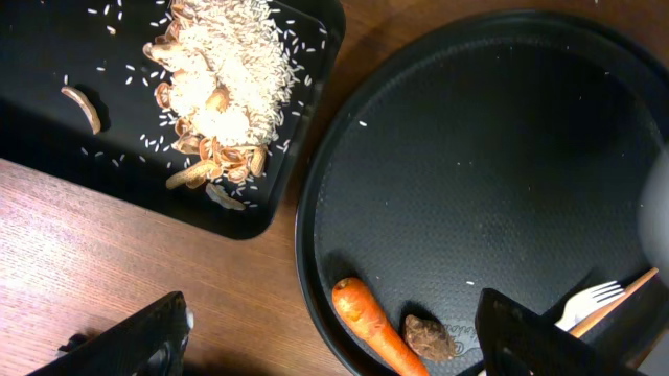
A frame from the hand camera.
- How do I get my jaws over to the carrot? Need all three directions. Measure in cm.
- right: 2.1 cm, then down: 14.1 cm, then forward: 13.2 cm
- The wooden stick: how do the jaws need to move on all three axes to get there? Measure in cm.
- right: 24.8 cm, then down: 18.3 cm, then forward: 16.5 cm
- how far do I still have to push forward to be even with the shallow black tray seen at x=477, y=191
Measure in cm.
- 19.5 cm
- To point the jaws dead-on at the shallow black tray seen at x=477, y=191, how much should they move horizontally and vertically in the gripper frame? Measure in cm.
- right: 12.4 cm, then down: 6.1 cm
